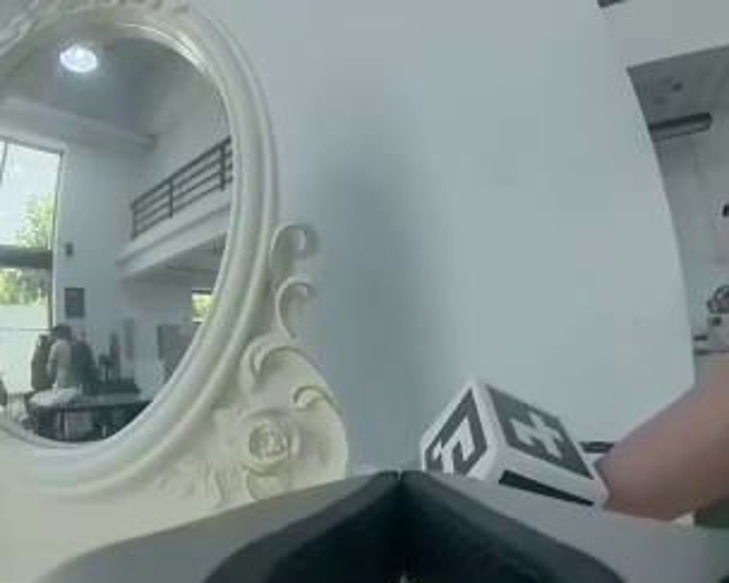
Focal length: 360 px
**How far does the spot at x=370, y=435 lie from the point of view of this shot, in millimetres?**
670 mm

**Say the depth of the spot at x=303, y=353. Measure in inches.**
14.8 in

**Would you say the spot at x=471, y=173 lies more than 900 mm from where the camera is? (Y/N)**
N

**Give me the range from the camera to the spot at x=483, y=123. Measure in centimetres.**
57.1 cm

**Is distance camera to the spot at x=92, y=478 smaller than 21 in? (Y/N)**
Y

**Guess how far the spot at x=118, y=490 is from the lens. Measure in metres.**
0.313 m

